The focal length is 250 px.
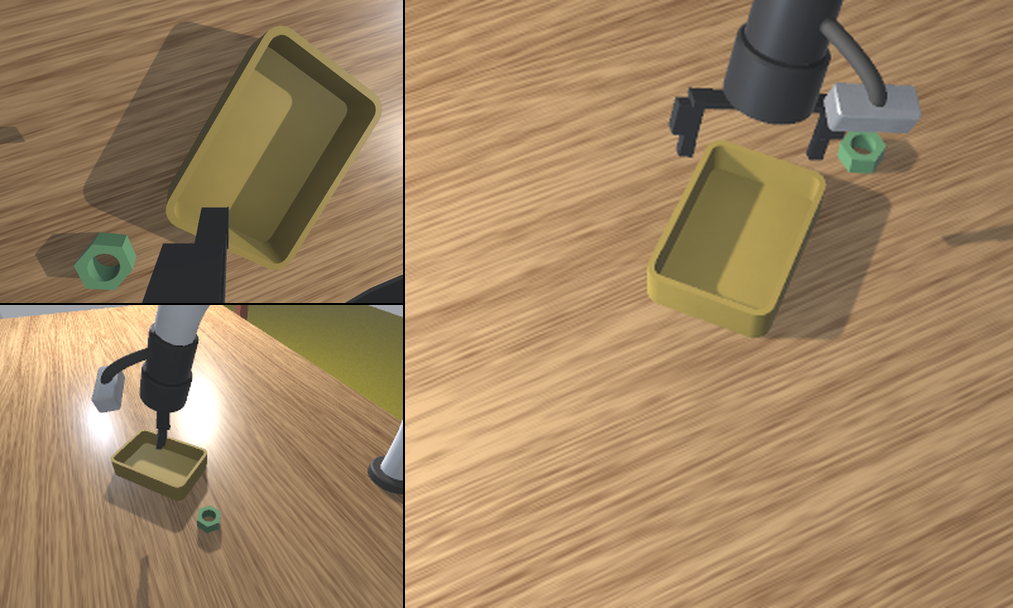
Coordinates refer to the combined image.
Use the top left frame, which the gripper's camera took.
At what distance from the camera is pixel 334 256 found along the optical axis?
10.14 inches

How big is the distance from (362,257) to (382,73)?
0.633 feet

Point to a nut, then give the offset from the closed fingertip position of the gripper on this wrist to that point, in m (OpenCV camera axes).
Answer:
(102, 273), offset (-0.147, 0.074, 0.118)

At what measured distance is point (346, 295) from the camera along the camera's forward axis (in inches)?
10.55

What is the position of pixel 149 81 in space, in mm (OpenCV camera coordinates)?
(-41, -57, 211)

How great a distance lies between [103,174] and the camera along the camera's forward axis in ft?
0.726

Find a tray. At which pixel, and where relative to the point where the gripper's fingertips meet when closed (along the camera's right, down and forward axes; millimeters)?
(274, 148), offset (4, -32, 120)

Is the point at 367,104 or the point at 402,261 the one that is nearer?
the point at 367,104

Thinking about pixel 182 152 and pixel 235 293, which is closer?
pixel 182 152

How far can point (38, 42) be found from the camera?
0.200m

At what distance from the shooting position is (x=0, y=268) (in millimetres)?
227

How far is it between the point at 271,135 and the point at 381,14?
152 mm

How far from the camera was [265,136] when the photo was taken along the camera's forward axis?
22.5 cm

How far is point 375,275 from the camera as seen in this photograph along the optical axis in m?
0.267

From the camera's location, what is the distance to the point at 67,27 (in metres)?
0.200

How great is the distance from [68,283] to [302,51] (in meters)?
0.274

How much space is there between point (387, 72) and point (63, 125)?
0.959 ft

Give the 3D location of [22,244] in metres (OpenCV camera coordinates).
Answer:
(-0.146, 0.076, 0.225)

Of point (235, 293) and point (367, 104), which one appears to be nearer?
point (367, 104)
